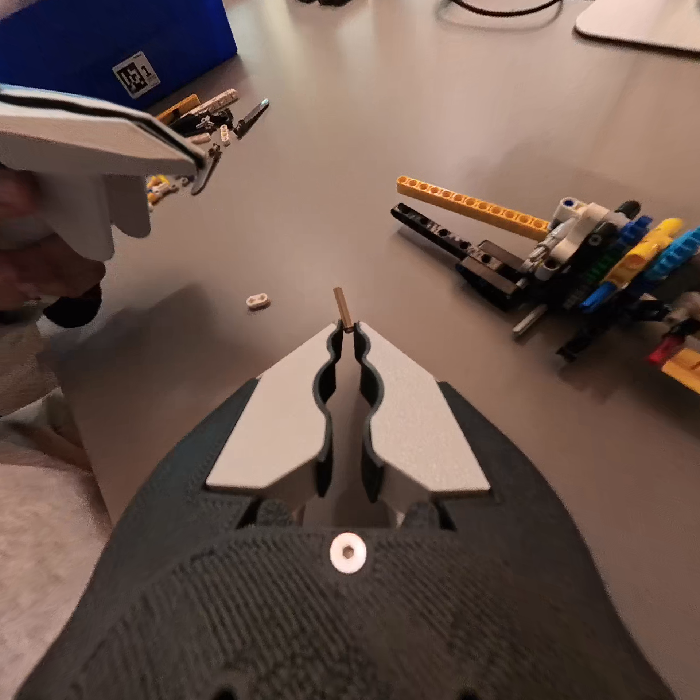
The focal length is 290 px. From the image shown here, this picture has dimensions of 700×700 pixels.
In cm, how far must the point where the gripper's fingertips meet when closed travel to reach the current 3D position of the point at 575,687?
13.2

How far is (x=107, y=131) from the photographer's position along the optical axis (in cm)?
10.8

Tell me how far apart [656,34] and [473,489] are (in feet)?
1.339

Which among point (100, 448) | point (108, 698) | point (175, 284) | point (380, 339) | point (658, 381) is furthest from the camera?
point (175, 284)

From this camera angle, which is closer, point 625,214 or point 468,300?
point 625,214

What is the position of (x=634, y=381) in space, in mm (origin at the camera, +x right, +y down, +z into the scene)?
(139, 15, 143)

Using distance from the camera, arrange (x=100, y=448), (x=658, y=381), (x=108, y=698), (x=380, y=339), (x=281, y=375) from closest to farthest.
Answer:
(x=108, y=698) → (x=281, y=375) → (x=380, y=339) → (x=658, y=381) → (x=100, y=448)

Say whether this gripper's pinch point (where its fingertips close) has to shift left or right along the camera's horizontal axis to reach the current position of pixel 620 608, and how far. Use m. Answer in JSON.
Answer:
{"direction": "right", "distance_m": 0.103}

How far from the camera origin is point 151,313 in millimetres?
224

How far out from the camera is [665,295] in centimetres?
12.1

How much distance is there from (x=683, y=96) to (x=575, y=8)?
0.168 metres

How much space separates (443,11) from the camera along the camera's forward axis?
0.334 meters

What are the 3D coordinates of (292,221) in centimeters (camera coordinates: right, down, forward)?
(-4.6, -10.3, 23.7)

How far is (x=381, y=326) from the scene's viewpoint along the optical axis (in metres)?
0.183

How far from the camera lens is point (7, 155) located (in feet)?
0.340

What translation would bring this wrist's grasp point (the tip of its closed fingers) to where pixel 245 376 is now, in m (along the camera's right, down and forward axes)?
(-0.066, 0.031, 0.033)

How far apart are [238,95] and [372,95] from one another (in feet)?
0.546

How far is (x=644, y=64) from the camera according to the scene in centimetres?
23.6

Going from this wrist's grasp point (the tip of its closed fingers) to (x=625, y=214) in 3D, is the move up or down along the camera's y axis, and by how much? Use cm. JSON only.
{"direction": "up", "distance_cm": 4.1}

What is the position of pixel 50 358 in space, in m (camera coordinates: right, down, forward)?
(-0.230, 0.006, 0.226)

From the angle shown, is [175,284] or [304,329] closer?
[304,329]

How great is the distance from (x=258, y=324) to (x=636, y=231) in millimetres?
197

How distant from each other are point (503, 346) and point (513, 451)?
0.344 feet

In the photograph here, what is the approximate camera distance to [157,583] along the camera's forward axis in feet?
0.152

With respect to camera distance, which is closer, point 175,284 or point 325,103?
point 175,284

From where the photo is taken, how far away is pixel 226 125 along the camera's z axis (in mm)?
309

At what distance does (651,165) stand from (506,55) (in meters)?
0.183
